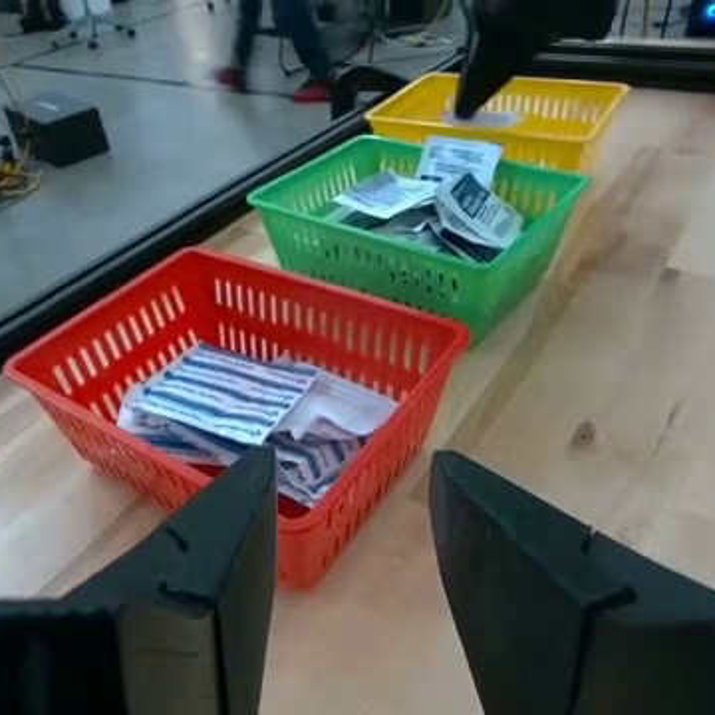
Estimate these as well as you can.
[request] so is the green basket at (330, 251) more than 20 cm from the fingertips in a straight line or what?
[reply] Yep
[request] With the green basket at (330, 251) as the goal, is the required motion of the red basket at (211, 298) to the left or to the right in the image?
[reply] Right
